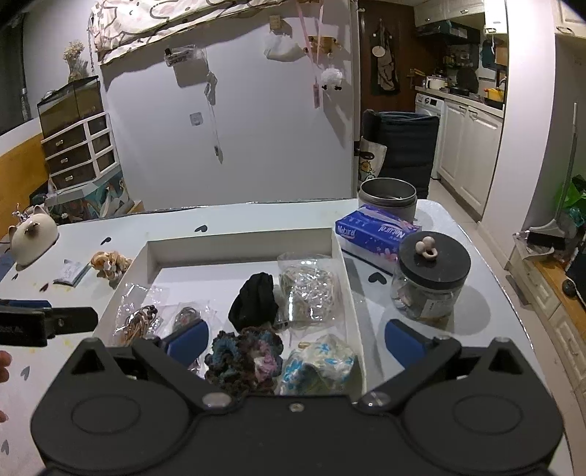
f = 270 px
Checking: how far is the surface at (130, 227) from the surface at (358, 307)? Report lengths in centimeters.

54.9

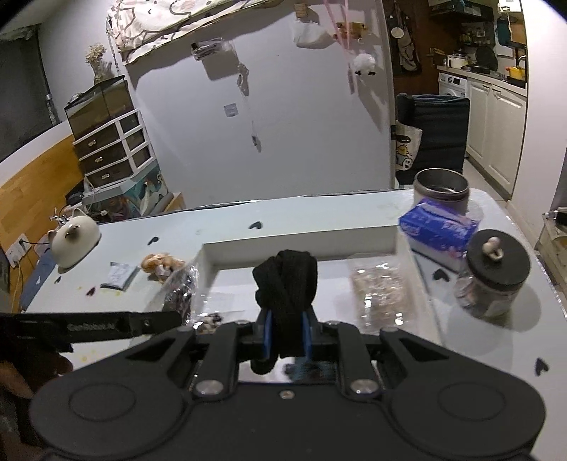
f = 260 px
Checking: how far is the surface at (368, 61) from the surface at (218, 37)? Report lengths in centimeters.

60.4

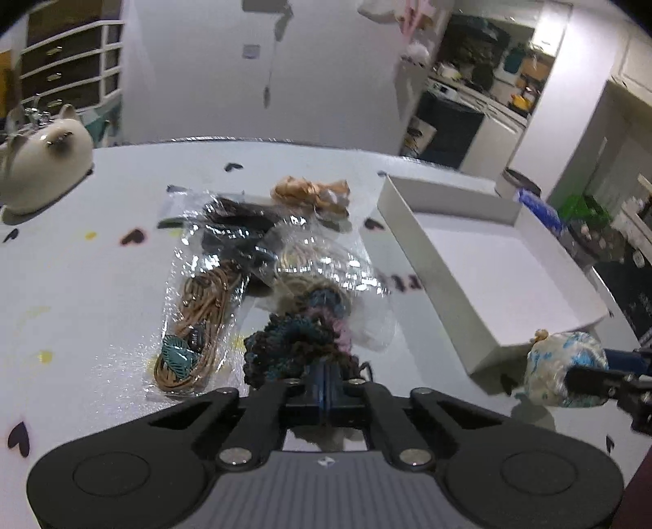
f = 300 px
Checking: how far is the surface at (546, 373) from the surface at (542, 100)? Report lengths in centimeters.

212.5

